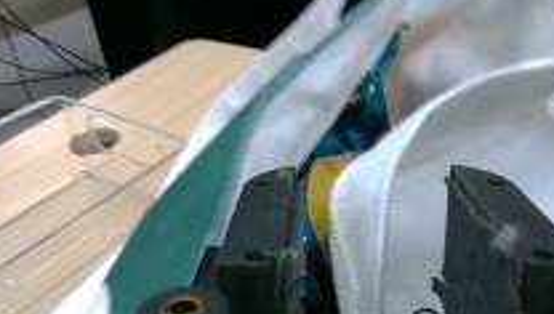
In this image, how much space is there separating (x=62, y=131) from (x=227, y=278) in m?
0.568

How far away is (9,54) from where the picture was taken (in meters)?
2.089

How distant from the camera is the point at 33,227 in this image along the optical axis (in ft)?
1.566

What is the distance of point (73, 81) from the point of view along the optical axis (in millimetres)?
2129

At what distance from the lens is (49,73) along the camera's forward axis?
2.139 metres

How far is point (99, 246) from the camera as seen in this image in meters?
0.450

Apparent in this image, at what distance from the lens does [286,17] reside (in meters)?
1.441

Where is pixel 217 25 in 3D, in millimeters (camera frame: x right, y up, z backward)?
(-157, 355, -1592)

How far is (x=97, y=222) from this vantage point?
18.74 inches

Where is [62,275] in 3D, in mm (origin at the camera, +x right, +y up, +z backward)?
(-152, -85, -426)

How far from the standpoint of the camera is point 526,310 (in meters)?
0.073

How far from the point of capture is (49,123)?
2.035ft

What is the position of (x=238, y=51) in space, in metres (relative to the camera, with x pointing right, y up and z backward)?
(-0.047, 0.133, -0.748)
